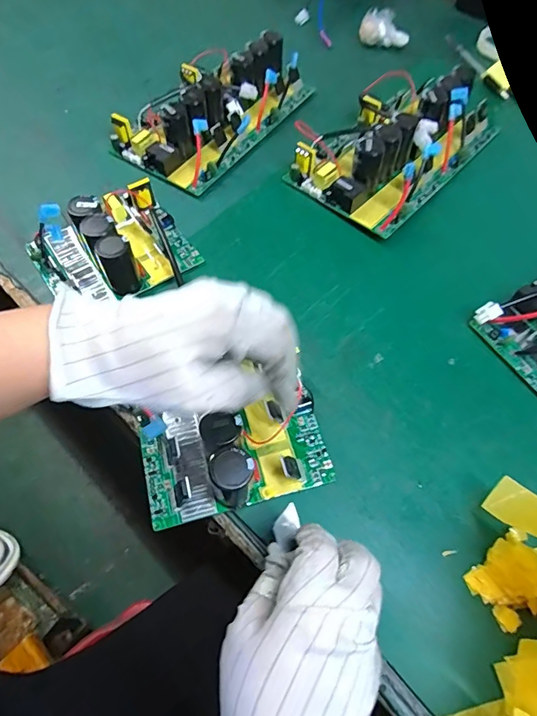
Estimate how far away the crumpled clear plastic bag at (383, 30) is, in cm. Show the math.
Opposite edges: (358, 34), (408, 34)
Actual size ≈ 7.1 cm
Size in pixels = 408 - 358 = 50 px
Focal length ≈ 450 px
Depth = focal length × actual size / size in pixels = 450 × 7.1 / 50 = 63.9 cm
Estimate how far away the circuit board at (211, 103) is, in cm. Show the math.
Opposite edges: (138, 167), (297, 54)
Actual size ≈ 23.0 cm
Size in pixels = √((297 - 138)² + (167 - 54)²) = 195 px
Depth = focal length × actual size / size in pixels = 450 × 23.0 / 195 = 53.1 cm
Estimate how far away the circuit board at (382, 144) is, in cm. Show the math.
Opposite edges: (319, 204), (468, 67)
Actual size ≈ 22.4 cm
Size in pixels = √((468 - 319)² + (204 - 67)²) = 202 px
Depth = focal length × actual size / size in pixels = 450 × 22.4 / 202 = 49.9 cm
